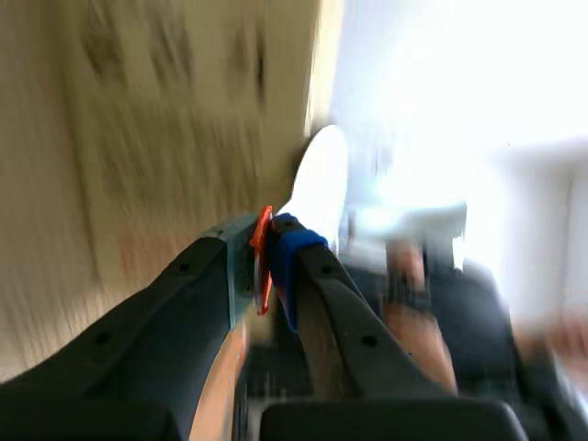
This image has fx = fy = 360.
How far away from the viewer does the point at column 519, row 270 sit? Answer: 257.0 cm or so.
Give me the direct distance from the point at column 319, row 343 to the point at column 558, row 53. Answer: About 201.6 cm apart.
In terms of depth, which comes first from the camera: the point at column 524, row 413 or the point at column 36, row 123? Answer: The point at column 36, row 123 sits closer.
Please compare the point at column 319, row 343 and the point at column 405, row 408 and say which is nearer to the camera. Answer: Pretty sure it's the point at column 405, row 408.
